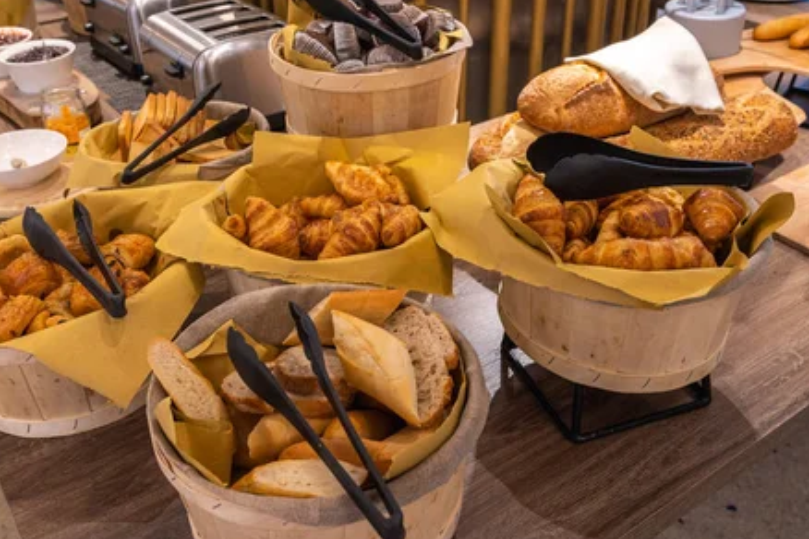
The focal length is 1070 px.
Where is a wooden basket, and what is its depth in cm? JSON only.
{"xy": [623, 335], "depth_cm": 110.8}
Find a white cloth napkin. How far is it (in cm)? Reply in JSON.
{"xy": [662, 69], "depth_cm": 160.4}
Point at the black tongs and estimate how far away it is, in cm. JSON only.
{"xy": [307, 431], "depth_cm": 90.4}
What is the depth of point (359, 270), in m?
1.20
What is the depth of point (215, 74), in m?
1.98
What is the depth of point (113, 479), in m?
1.19
